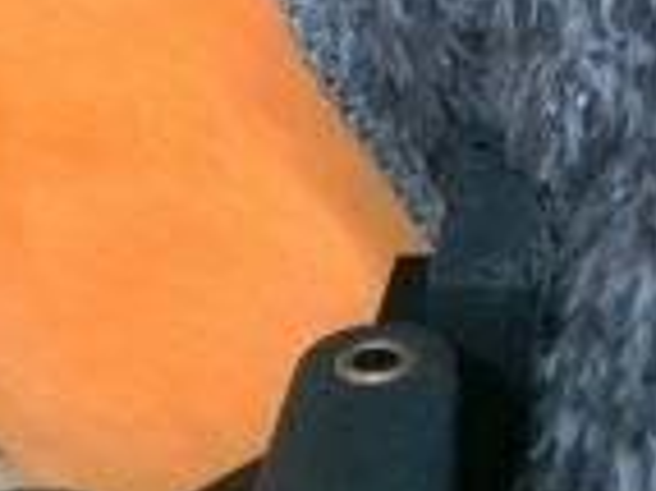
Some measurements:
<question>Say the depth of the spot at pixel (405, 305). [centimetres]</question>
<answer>9 centimetres</answer>
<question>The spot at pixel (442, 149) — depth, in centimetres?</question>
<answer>10 centimetres</answer>
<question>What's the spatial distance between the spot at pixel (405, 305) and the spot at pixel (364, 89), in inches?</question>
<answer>1 inch</answer>
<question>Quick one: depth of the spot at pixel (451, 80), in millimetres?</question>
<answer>98 millimetres</answer>
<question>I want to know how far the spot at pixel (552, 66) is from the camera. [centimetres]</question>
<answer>9 centimetres</answer>
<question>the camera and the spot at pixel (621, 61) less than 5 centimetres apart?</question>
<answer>no</answer>
